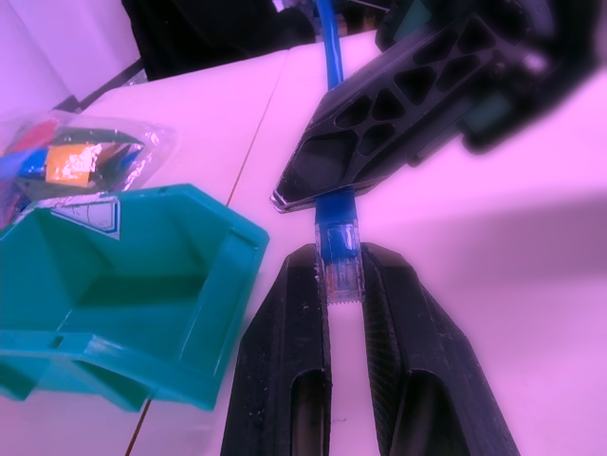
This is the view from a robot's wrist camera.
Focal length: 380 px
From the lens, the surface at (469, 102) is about 0.100 m away.
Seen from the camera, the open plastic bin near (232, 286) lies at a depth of 0.220 m.
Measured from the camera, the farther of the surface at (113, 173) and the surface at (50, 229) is the surface at (113, 173).
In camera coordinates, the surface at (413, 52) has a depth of 0.095 m.
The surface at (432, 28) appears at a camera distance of 0.099 m.
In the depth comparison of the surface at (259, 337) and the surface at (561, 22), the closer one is the surface at (259, 337).
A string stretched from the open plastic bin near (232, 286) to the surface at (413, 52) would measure 0.164 m.
